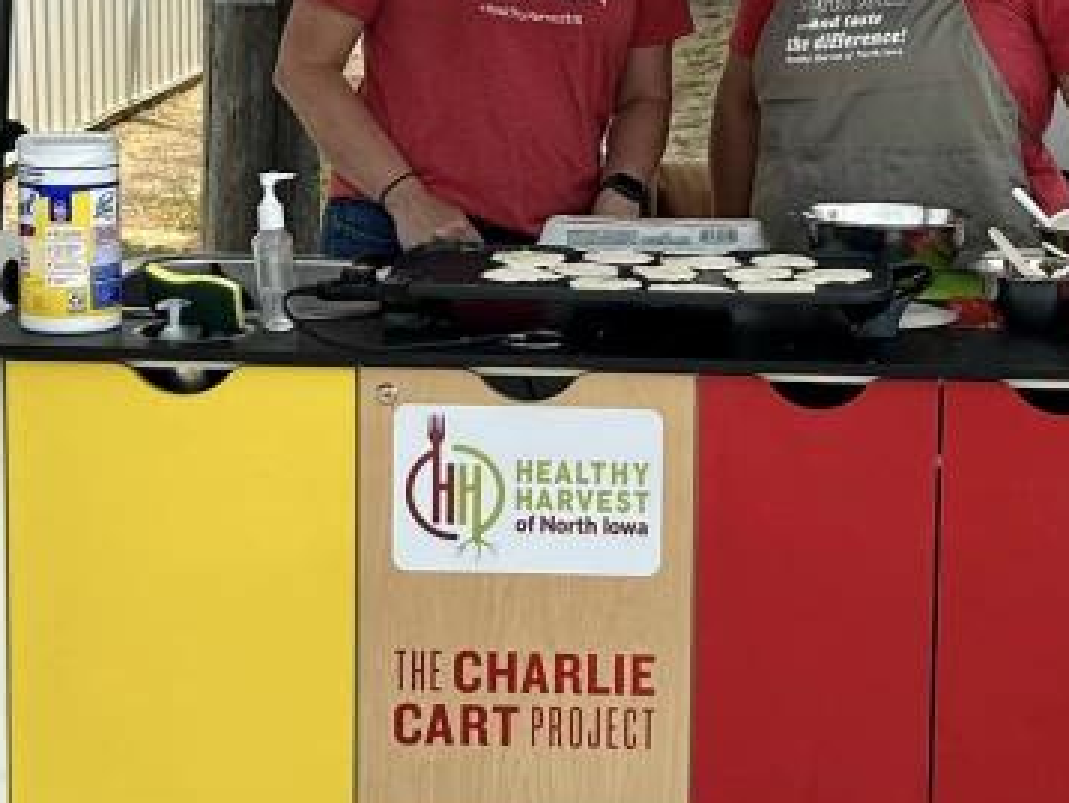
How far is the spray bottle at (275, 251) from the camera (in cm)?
272.7
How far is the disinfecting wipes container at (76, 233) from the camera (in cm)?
261.9
